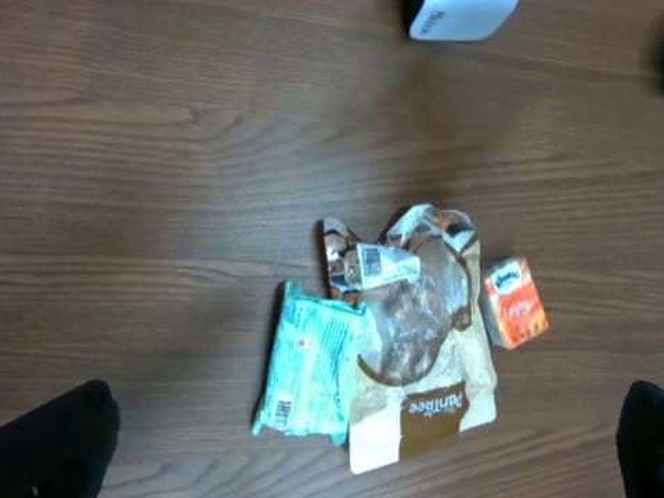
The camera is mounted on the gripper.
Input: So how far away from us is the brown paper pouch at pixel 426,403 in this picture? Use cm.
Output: 38.1cm.
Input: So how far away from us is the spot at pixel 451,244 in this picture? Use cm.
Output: 39.3cm.
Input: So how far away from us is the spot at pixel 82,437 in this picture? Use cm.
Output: 8.4cm.
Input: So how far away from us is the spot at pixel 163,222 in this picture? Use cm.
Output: 36.0cm.
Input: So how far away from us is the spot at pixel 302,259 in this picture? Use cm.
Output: 38.7cm.
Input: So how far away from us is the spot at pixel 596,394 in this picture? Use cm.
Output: 46.2cm.
